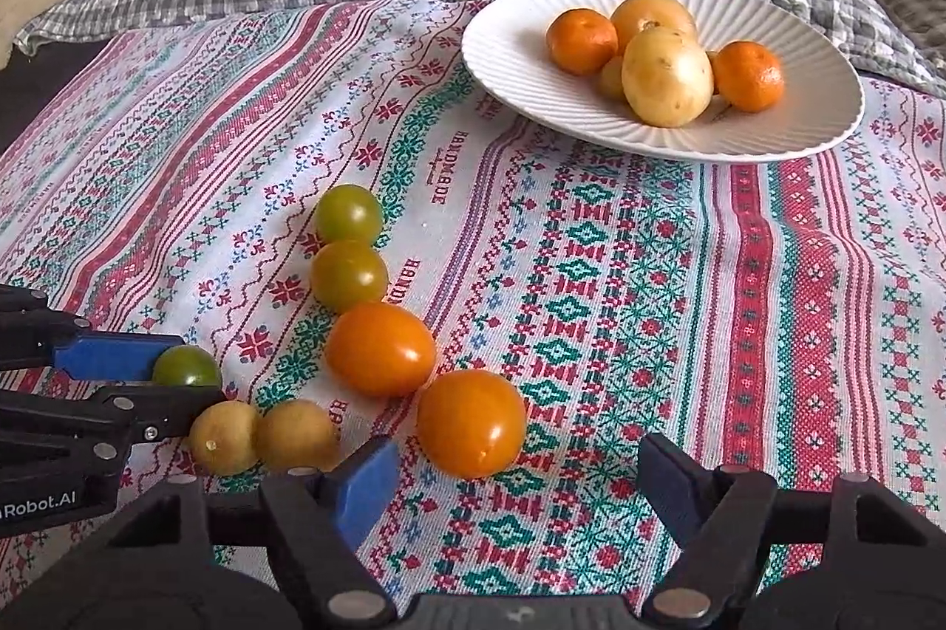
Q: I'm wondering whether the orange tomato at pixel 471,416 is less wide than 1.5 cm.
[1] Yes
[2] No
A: [2] No
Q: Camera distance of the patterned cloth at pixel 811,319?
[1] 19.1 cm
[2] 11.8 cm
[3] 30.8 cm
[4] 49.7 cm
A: [1] 19.1 cm
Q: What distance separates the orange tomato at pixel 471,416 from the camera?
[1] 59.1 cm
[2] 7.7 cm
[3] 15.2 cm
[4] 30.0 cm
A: [3] 15.2 cm
